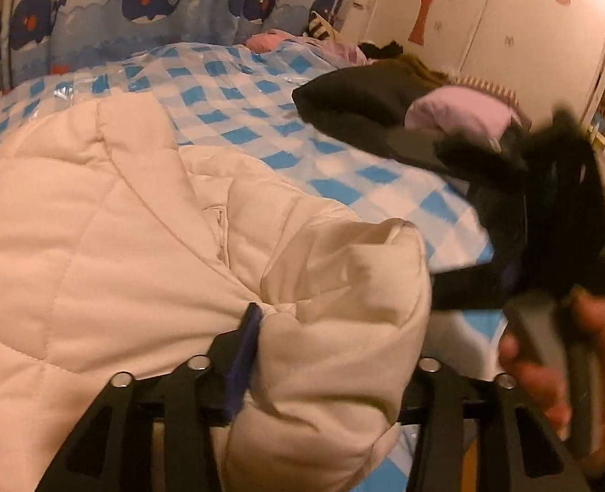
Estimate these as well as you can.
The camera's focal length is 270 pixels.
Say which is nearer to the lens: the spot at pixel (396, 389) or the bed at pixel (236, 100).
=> the spot at pixel (396, 389)
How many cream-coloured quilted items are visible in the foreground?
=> Only one
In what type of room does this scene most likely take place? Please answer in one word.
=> Bedroom
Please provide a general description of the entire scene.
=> A cream-coloured quilted garment or cloth is held in the foreground by black gripper jaws, above a bed with a blue and white checked cover. Dark and pink fabric items lie further back on the bed, near white cupboard doors and a blue patterned curtain. On the right, a hand is partly visible beside a blurred black device.
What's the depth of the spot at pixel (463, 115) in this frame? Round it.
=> 38 cm
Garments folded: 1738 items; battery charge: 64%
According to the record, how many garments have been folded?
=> 1738 items
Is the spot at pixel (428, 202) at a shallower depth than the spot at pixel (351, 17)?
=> yes
